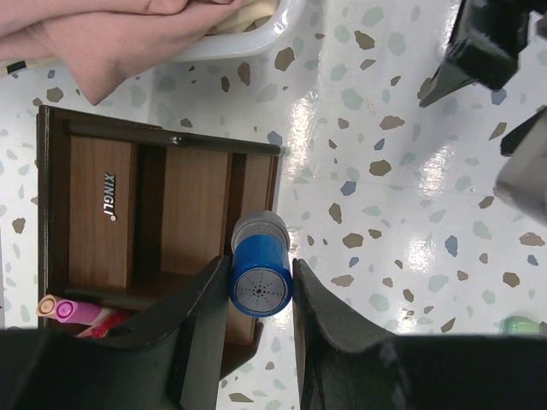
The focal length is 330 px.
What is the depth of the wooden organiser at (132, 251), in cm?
19.9
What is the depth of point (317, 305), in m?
0.089
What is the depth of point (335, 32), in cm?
28.8
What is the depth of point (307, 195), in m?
0.313
